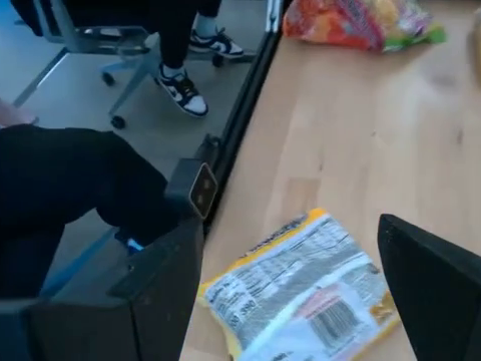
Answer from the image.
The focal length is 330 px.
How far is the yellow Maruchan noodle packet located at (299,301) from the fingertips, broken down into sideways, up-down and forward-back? right by 2 cm, down by 11 cm, forward by 9 cm
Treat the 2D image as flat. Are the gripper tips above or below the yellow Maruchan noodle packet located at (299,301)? above
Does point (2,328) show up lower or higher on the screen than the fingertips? lower
